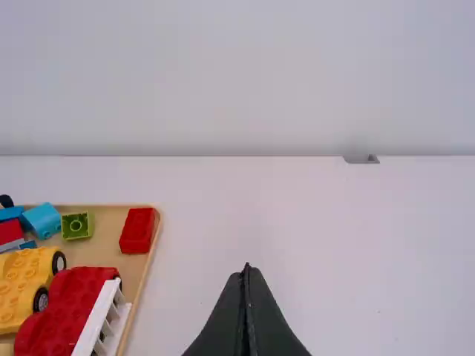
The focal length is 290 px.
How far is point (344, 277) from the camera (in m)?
0.329
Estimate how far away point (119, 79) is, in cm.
51.6
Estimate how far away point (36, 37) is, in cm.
47.5
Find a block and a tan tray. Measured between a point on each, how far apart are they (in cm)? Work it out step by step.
Block: pixel (136, 237), depth ≈ 34.2 cm
Tan tray: pixel (99, 250), depth ≈ 35.2 cm
Offset across the image ≈ 5.2 cm
Depth offset = 35.2 - 34.2 = 1.0 cm
Total distance = √(offset across the image² + depth offset²) = √(5.2² + 1.0²) = 5.3 cm
